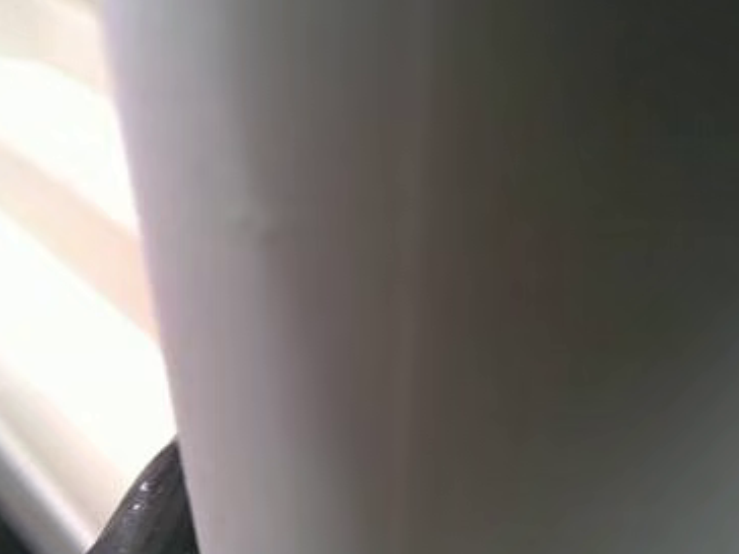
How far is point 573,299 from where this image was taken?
0.046 metres

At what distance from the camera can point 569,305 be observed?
46 mm

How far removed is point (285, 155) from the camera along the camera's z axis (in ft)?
0.158

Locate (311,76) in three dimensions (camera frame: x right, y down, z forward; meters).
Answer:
(-0.003, -0.011, 0.045)

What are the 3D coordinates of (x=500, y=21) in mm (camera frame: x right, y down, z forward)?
(6, -12, 40)

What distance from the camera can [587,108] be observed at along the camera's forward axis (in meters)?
0.042

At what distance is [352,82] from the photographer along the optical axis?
1.75 inches

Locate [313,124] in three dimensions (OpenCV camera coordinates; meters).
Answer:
(-0.003, -0.008, 0.047)

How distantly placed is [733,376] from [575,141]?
0.060 ft

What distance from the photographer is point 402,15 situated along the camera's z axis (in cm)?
4.2

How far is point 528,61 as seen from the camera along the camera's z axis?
0.135 feet

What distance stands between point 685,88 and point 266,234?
25mm

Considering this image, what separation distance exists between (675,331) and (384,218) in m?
0.018

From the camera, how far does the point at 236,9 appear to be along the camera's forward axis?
0.152ft

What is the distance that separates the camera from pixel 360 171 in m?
0.046
